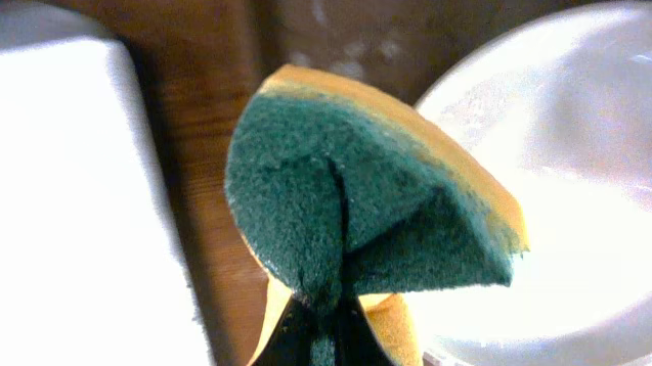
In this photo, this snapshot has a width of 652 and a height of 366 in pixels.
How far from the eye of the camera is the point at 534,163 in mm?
158

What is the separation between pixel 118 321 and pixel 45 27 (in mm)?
165

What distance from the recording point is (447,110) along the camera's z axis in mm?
155

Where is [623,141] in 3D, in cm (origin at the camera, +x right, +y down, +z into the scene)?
(13.9, -1.9, 15.2)

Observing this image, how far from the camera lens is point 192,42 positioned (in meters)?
0.15

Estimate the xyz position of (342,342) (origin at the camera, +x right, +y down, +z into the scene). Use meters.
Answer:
(0.003, 0.030, 0.062)

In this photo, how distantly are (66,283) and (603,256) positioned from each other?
0.30 metres

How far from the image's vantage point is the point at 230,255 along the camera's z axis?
18.6cm

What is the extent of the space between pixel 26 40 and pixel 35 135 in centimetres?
4.6

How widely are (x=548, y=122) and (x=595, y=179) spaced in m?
0.04

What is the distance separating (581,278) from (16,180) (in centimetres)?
30.9

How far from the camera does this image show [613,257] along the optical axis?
16.8 centimetres

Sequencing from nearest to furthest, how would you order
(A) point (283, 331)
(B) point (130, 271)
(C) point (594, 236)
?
1. (A) point (283, 331)
2. (C) point (594, 236)
3. (B) point (130, 271)

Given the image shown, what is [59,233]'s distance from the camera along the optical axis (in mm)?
188

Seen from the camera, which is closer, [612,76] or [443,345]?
[612,76]

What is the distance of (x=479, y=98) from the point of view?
0.501ft

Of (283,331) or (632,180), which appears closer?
(283,331)

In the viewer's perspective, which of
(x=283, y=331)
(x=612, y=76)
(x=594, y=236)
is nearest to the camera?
(x=283, y=331)

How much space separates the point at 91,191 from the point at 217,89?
9.1 cm

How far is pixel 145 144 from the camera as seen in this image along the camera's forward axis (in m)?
0.17

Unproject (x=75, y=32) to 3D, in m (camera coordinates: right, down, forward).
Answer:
(-0.117, -0.070, 0.154)

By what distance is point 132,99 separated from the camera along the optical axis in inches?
6.34
